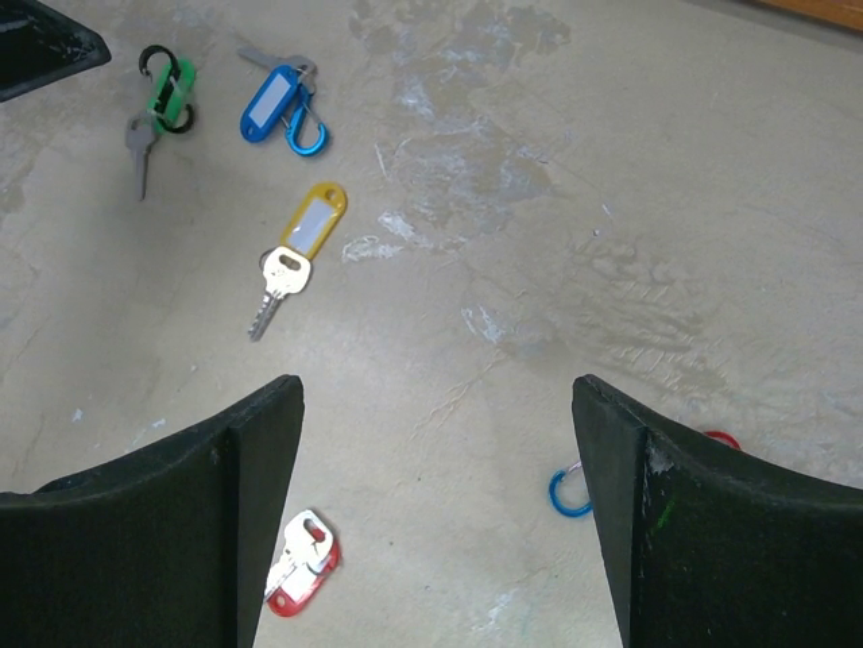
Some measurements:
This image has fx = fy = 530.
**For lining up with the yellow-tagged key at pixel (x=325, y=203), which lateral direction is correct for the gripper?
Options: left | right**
left

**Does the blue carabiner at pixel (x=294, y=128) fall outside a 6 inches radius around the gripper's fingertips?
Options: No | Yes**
Yes

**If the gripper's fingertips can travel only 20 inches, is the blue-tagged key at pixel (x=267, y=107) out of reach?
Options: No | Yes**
No

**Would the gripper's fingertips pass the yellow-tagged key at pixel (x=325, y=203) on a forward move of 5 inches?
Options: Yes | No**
No

